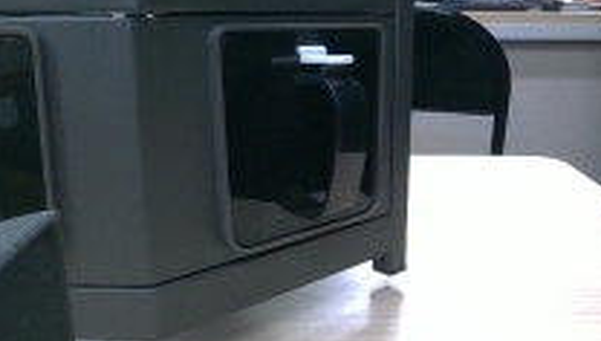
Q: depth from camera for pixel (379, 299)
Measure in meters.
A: Approx. 0.282 m.
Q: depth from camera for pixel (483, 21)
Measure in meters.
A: Approx. 1.615 m.
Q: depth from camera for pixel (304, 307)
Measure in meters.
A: Approx. 0.273 m.
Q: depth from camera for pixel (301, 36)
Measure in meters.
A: Approx. 0.238 m.
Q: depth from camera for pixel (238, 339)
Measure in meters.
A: Approx. 0.246 m.
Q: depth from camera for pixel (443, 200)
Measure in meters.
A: Approx. 0.439 m.
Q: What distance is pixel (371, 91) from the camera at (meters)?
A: Approx. 0.266 m.
